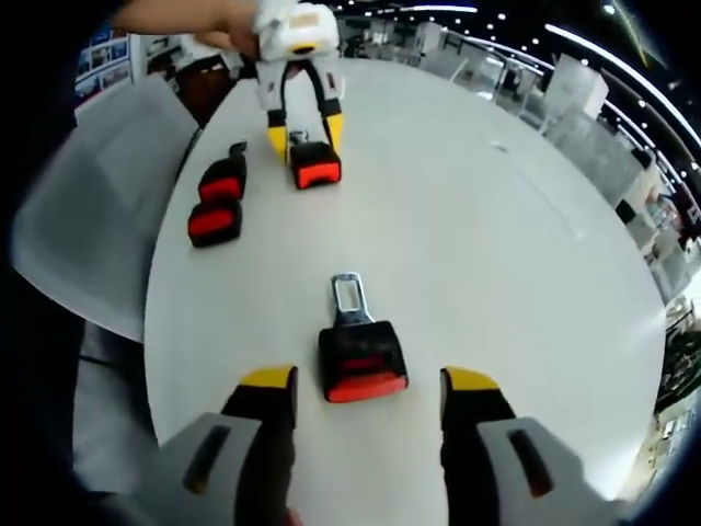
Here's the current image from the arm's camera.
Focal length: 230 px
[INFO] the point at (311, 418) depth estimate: 127 millimetres
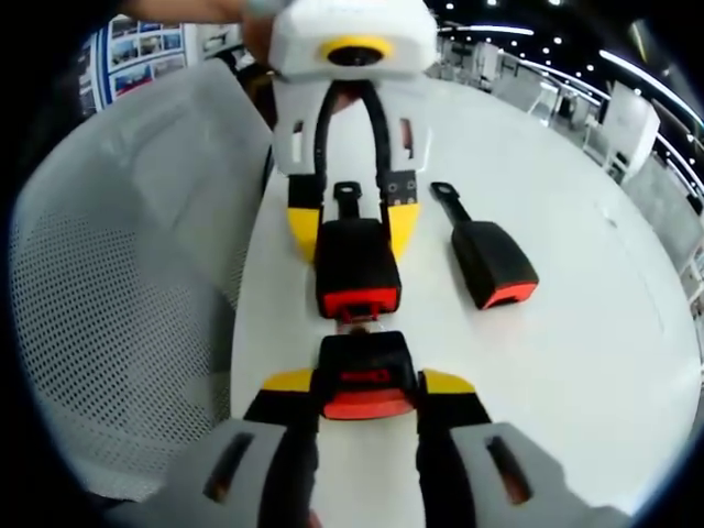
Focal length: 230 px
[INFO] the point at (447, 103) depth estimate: 562 millimetres
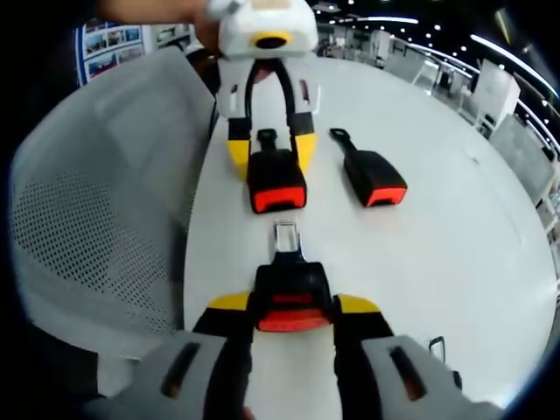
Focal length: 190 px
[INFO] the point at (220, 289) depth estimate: 130 millimetres
